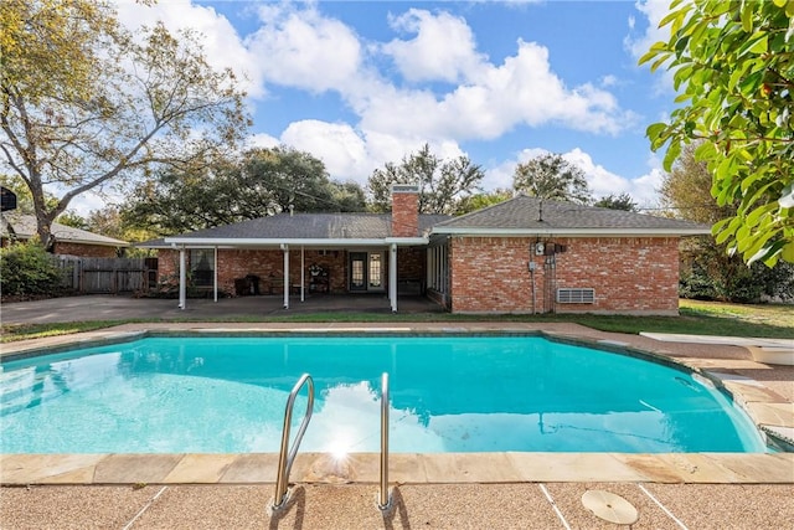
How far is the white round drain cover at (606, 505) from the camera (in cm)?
260.3
